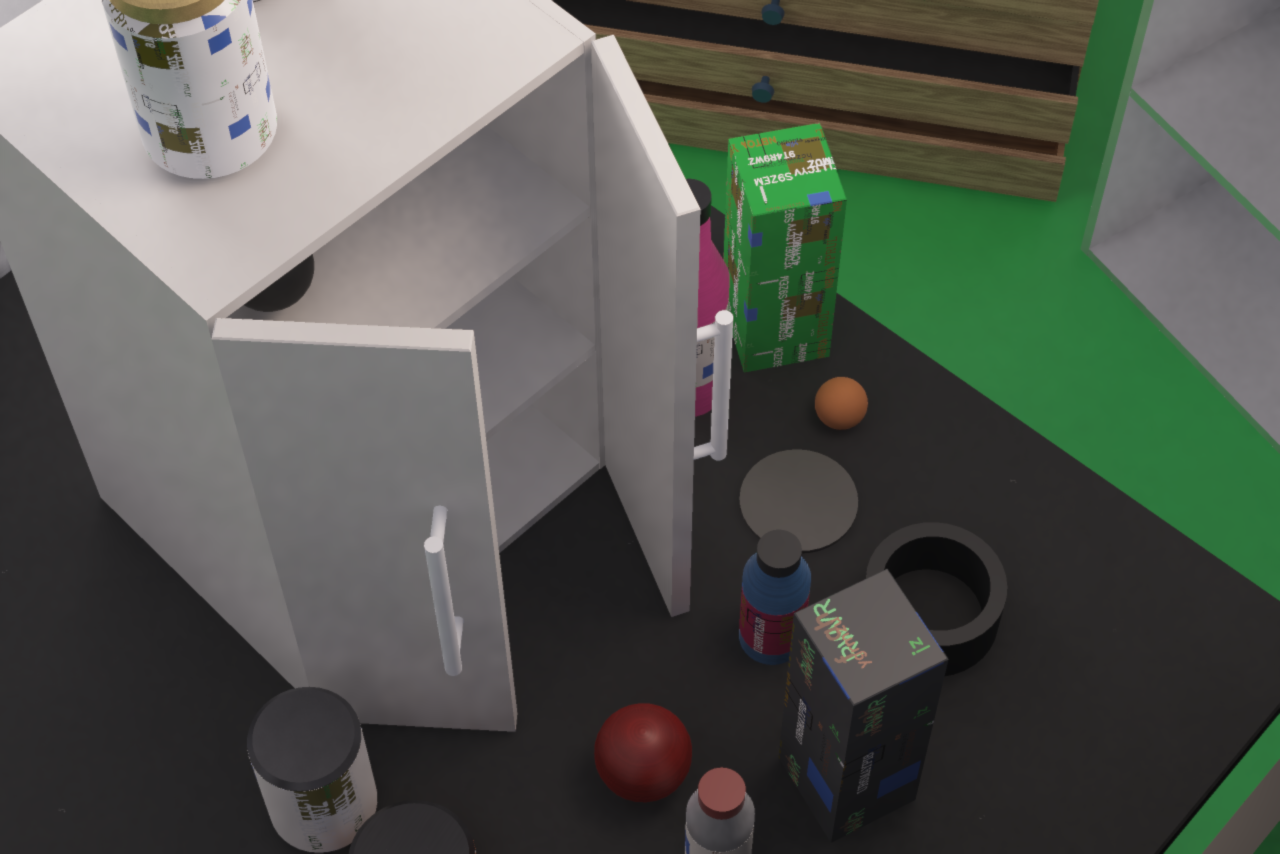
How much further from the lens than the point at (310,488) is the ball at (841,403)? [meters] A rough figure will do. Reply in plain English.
Depth difference is 0.4 metres.
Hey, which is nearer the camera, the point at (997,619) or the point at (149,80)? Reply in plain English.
The point at (149,80), by the look of it.
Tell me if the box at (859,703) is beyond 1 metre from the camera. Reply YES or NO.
YES.
